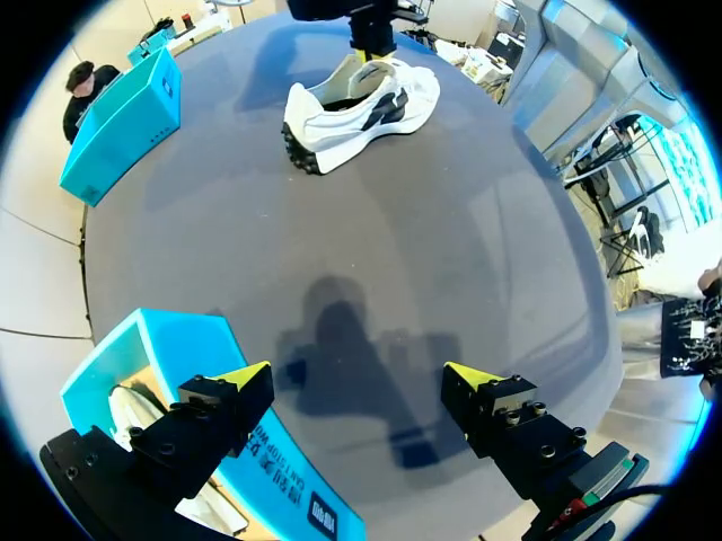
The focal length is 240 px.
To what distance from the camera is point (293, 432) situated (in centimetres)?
23.6

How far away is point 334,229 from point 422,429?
0.899ft

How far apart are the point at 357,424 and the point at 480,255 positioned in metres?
0.265

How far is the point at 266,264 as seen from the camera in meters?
0.272

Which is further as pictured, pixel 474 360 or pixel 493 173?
pixel 493 173

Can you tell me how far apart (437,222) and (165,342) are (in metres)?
0.320

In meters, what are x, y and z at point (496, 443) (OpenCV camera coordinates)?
(0.043, 0.053, 0.052)

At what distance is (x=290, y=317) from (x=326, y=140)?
21.2 cm

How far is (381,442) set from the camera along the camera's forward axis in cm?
24.0

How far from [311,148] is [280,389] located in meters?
0.289

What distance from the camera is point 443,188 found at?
0.305 m

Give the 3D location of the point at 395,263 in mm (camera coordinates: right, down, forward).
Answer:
(43, -15, 281)

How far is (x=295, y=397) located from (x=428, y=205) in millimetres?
292

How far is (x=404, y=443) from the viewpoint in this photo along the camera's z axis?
0.789ft

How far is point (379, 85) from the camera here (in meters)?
0.242

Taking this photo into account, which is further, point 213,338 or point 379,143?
point 379,143

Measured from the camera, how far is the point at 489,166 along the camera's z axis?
321 mm

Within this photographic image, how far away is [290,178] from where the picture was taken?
0.295 meters

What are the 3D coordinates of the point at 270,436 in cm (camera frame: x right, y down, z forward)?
(-9.3, 16.8, 19.5)

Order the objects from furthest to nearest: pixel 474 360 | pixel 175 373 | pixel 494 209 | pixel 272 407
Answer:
pixel 494 209 → pixel 474 360 → pixel 272 407 → pixel 175 373

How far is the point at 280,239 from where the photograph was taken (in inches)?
10.97

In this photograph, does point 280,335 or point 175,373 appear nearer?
point 175,373

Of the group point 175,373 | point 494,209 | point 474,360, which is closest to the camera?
point 175,373
